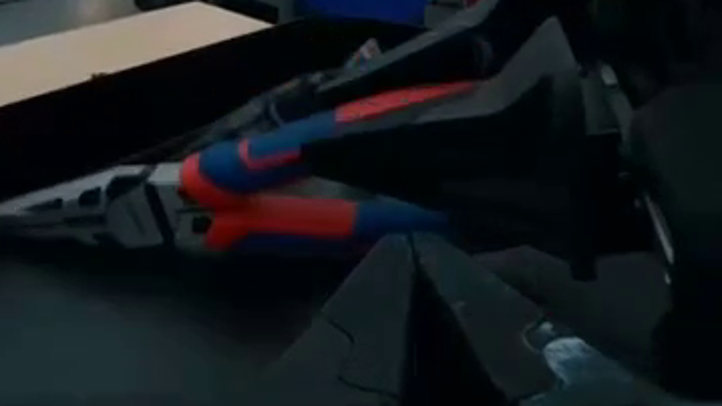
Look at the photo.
Q: Report the point-to-point distance between the point at x=210, y=330 and the point at x=175, y=13. In meters, please. Digits only.
A: 1.757
Q: For this image, determine the depth of the point at x=381, y=210. In meters, please. Digits only.
A: 0.201
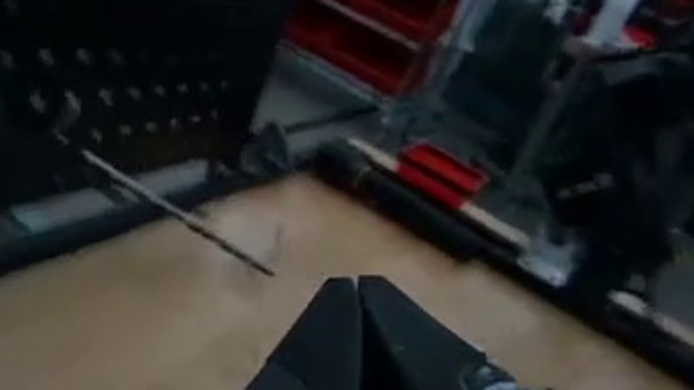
Q: Report the point-to-point distance between the point at x=229, y=370 and the point at x=684, y=362. In meters, please. Digits only.
A: 0.541
Q: For this image, determine the depth of the point at x=231, y=43. In meters, please. Digits only.
A: 0.592
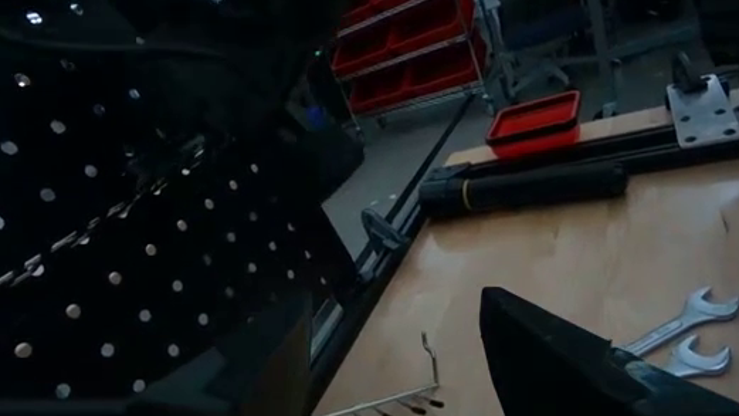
Q: Report the point-to-point distance between the point at x=664, y=41 and the point at x=288, y=341. In meters, please. Digits only.
A: 2.967
Q: For this image, determine the depth of the point at x=88, y=239. In meters, please. Digits only.
A: 0.281
